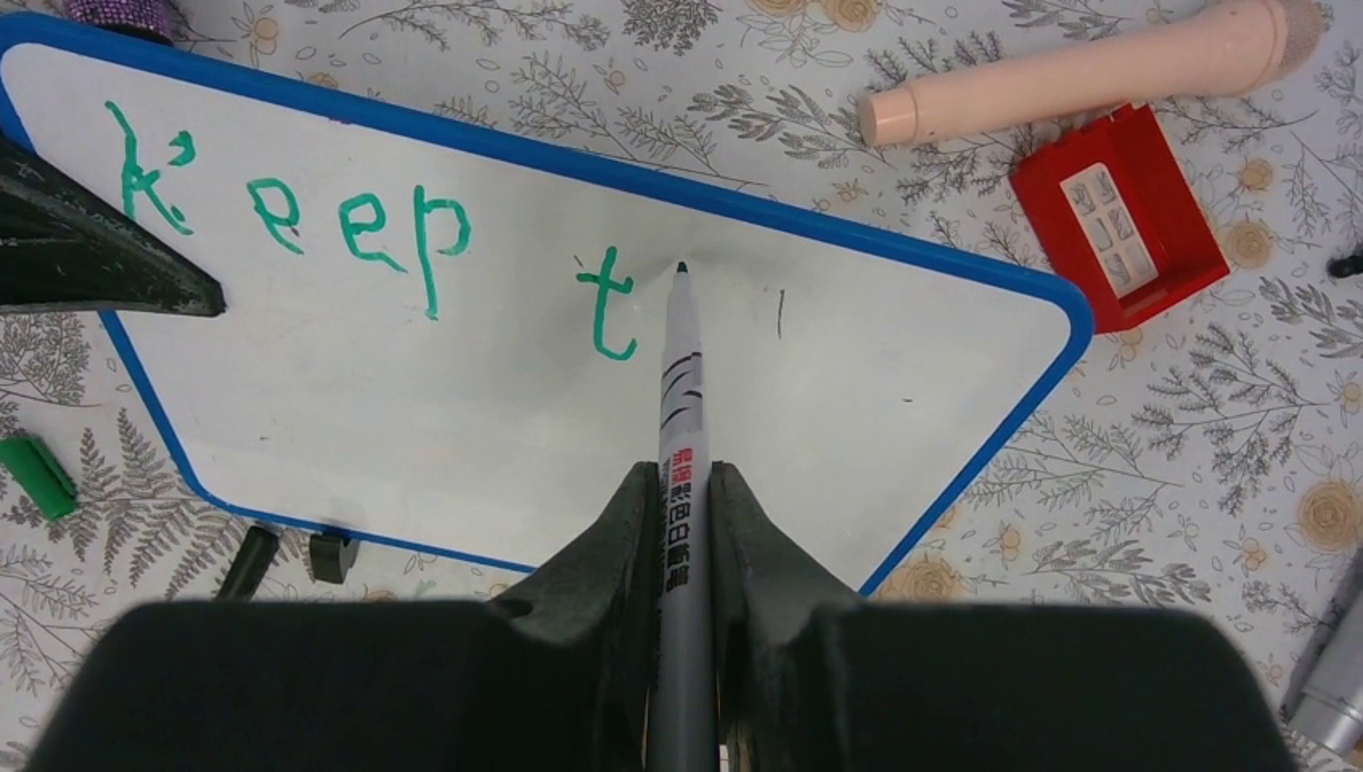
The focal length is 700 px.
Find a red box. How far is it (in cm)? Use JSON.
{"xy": [1114, 151], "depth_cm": 37.0}
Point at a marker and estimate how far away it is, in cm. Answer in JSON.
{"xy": [683, 706], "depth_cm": 9.0}
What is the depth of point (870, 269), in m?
0.187
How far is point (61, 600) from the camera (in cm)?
32.1
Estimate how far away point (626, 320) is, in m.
0.208
